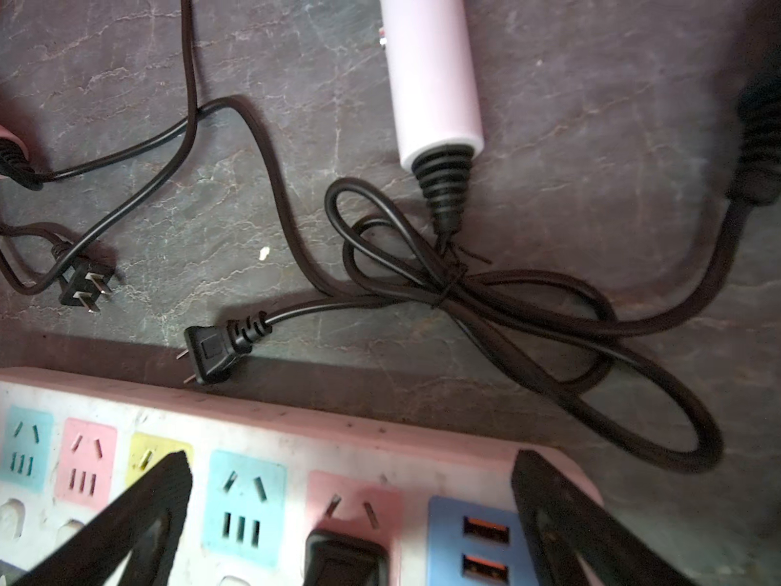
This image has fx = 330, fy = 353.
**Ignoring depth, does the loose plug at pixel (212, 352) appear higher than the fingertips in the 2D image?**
yes

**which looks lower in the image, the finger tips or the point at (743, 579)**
the point at (743, 579)

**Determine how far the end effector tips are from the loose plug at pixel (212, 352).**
9.1 cm

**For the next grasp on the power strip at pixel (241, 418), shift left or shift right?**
left

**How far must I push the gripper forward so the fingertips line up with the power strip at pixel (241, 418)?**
3.3 cm

